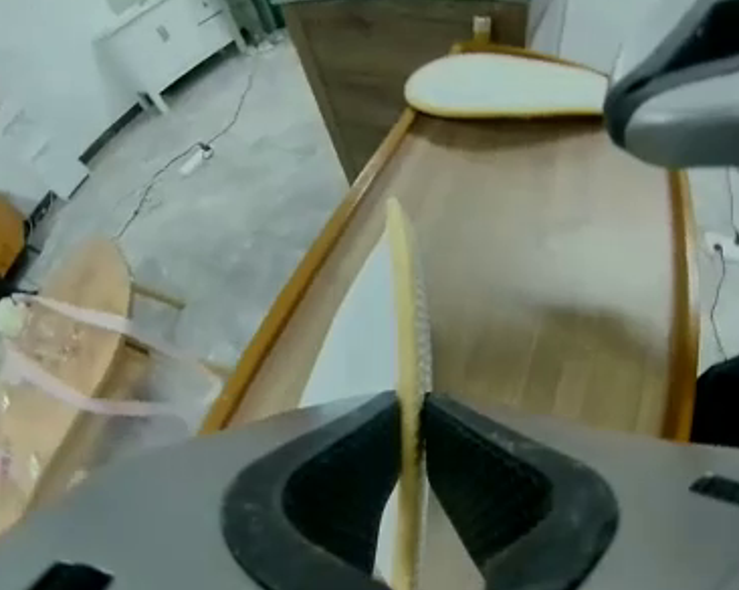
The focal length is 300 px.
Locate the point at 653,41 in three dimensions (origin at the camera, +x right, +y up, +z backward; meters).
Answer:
(0.097, 0.085, -0.055)

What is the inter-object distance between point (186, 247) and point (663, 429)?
1.51 metres

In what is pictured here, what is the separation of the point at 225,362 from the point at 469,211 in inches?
38.98

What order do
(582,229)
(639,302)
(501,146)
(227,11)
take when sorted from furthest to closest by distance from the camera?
(227,11) → (501,146) → (582,229) → (639,302)

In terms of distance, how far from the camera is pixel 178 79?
2197 mm

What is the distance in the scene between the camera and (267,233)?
1.18 m

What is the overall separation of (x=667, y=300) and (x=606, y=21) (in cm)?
173.2

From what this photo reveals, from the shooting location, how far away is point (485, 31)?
0.988ft

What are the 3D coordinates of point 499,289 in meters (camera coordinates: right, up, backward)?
(0.095, 0.002, -0.212)

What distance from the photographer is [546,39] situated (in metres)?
0.41

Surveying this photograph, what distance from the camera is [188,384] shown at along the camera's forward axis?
3.178ft

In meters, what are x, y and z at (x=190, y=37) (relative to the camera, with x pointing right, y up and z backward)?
(-1.482, 1.935, -1.739)

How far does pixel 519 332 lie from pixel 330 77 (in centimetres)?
63.3

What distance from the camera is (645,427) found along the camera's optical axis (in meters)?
0.15

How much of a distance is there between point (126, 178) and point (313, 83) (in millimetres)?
1808

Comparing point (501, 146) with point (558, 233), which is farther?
point (501, 146)

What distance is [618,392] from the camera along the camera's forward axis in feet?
0.55

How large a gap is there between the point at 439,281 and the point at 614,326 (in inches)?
5.35

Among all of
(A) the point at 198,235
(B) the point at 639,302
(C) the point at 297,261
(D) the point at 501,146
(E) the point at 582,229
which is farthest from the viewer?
(A) the point at 198,235

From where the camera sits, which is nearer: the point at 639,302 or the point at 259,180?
the point at 639,302

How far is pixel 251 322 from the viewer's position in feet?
3.39

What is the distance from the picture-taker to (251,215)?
1241mm
